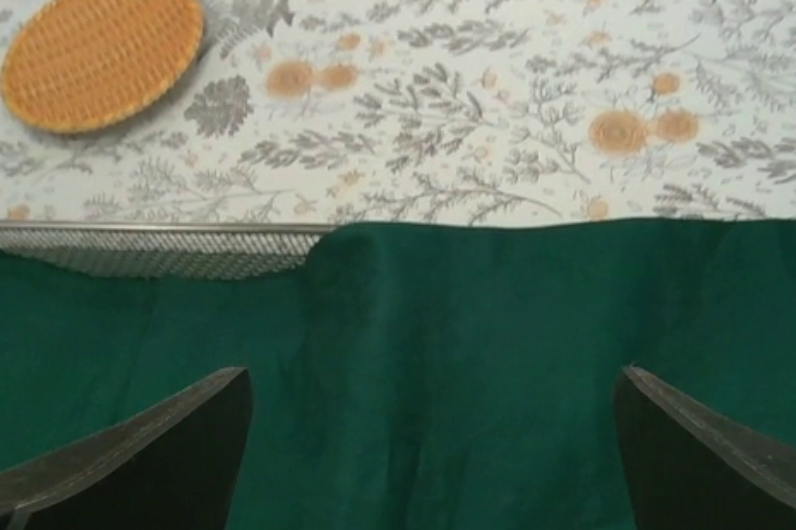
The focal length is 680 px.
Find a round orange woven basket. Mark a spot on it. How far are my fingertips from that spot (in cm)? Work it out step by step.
Where the fingertips would meet: at (430, 384), depth ≈ 14.9 cm
Round orange woven basket: at (114, 42), depth ≈ 57.7 cm
Ahead = object depth - fingertip depth = 57.7 - 14.9 = 42.8 cm
Right of the fingertips ≈ -27.7 cm
Down from the fingertips ≈ -24.0 cm
Total distance = √(ahead² + right² + down²) = √(42.8² + (-27.7)² + (-24.0)²) = 56.3 cm
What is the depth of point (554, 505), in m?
0.34
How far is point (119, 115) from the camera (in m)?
0.52
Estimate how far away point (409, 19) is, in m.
0.55
